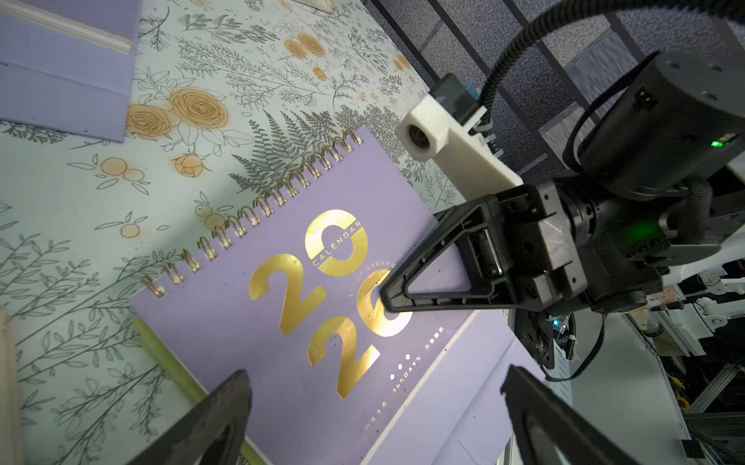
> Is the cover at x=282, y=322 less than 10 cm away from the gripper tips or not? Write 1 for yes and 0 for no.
1
